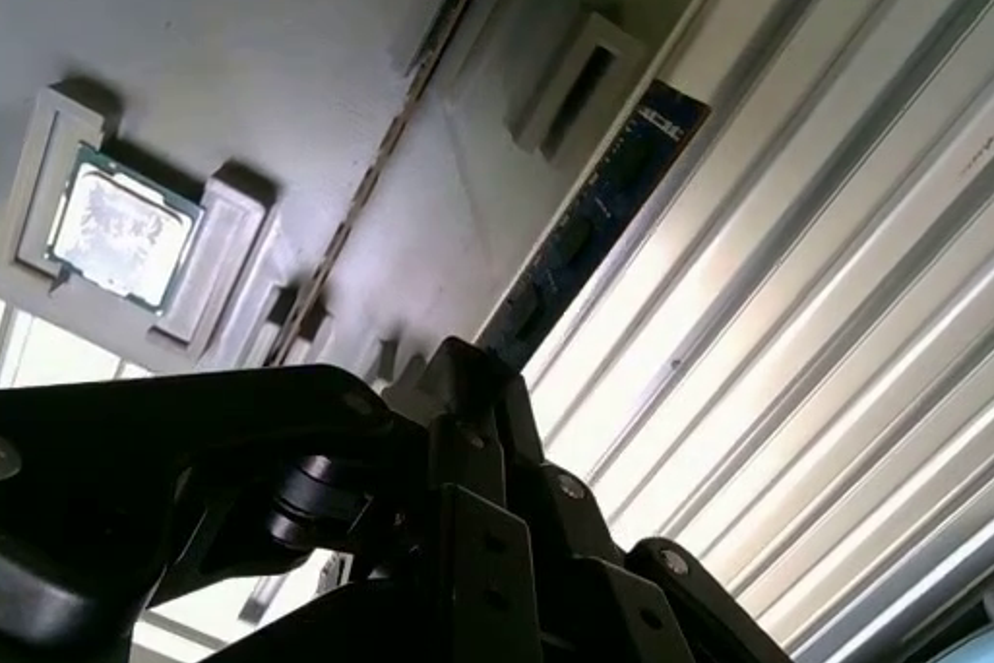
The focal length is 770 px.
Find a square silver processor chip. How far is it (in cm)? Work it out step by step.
Pixel: (119, 231)
Opposite edges: (62, 203), (182, 257)
Apparent span = sqrt((182 - 62)^2 + (257 - 203)^2) = 132 px
Physical span: about 3.5 cm
Depth = focal length * physical span / apparent span = 770 * 3.5 / 132 = 20.4 cm
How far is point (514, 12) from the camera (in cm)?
19.5
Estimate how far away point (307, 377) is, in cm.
10.9
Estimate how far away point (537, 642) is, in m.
0.078
